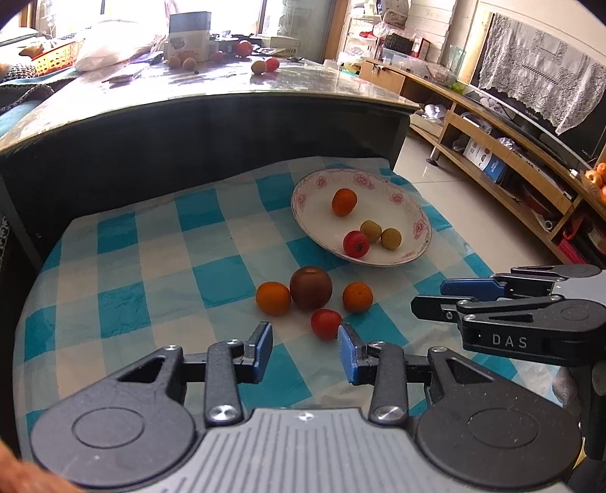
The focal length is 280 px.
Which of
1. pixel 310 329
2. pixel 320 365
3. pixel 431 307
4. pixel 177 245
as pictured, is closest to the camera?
pixel 431 307

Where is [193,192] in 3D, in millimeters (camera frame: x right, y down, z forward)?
(-148, -93, 345)

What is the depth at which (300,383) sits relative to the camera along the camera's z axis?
0.747 ft

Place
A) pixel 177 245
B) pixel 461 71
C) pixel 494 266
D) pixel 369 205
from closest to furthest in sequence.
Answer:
1. pixel 177 245
2. pixel 369 205
3. pixel 494 266
4. pixel 461 71

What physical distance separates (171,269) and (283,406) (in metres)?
0.180

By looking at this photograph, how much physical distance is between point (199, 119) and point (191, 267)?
17.2 cm

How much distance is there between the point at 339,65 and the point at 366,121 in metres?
2.057

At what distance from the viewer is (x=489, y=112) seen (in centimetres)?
99.2

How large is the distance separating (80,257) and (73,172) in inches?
4.12

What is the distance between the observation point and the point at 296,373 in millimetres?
233

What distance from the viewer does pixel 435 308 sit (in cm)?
18.4

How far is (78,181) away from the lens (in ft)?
0.837

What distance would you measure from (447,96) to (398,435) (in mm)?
1472

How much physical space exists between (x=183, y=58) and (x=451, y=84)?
1534 millimetres

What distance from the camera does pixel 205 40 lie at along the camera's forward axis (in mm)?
439

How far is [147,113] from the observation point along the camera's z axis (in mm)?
244

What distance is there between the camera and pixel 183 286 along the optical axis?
269 millimetres

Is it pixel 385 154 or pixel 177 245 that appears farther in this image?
pixel 385 154

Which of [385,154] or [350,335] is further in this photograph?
[385,154]

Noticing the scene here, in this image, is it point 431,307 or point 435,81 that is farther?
point 435,81

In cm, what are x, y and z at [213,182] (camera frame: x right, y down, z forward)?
(-12.6, -11.0, 36.3)

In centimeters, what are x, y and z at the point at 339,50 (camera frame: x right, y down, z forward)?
(31.4, -198.6, 208.5)

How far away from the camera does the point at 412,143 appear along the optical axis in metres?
1.450
